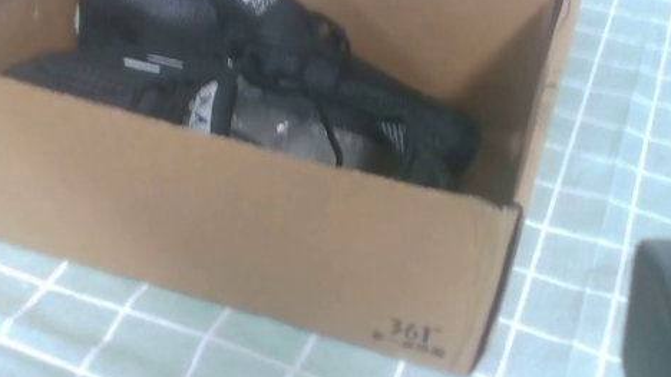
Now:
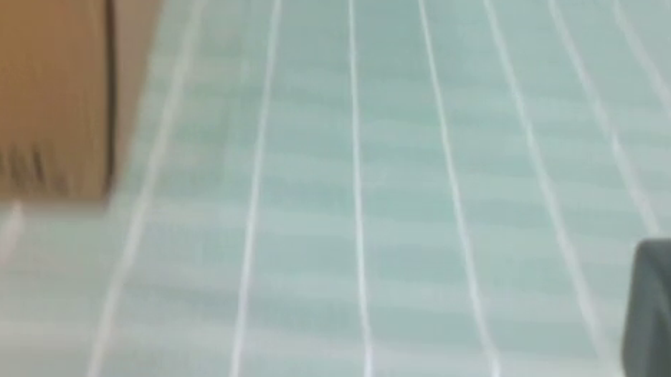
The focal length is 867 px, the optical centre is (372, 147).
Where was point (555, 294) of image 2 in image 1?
out of view
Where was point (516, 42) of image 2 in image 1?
out of view
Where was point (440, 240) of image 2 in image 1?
out of view
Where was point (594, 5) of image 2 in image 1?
out of view
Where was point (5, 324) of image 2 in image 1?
out of view
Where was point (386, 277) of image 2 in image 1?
out of view
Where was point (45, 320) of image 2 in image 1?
out of view
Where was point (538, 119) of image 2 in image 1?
out of view
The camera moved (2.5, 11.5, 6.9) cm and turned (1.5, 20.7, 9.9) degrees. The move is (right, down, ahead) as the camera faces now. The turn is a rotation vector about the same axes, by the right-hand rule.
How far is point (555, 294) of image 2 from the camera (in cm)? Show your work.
Match in image 1: out of view, so can't triangulate
Estimated depth ≈ 40.4 cm
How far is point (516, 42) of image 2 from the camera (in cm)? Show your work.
Match in image 1: out of view, so can't triangulate
Estimated depth ≈ 59.3 cm
